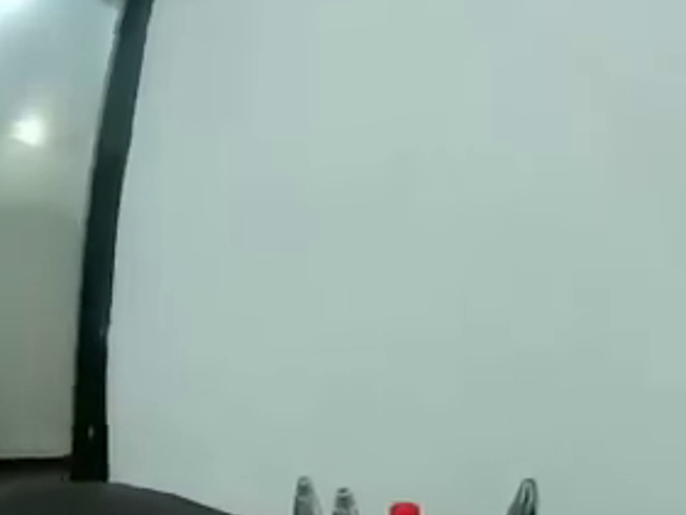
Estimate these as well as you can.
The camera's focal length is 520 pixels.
<question>What's the range from the camera to pixel (360, 130)? Answer in a sentence.</question>
<answer>It's about 59.0 cm away.</answer>
<question>What's the range from the camera to pixel (120, 176)? Answer in a sentence.</question>
<answer>It's about 88.5 cm away.</answer>
<question>What's the range from the camera to pixel (32, 396)? Answer in a sentence.</question>
<answer>It's about 71.9 cm away.</answer>
<question>What's the range from the camera to pixel (613, 457)? Answer in a sentence.</question>
<answer>It's about 37.0 cm away.</answer>
<question>What's the range from the camera to pixel (440, 360)? Answer in a sentence.</question>
<answer>It's about 48.3 cm away.</answer>
